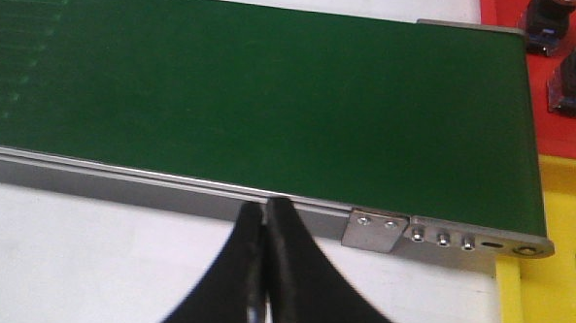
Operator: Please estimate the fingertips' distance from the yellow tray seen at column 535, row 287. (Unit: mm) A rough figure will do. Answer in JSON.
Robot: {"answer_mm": 282}
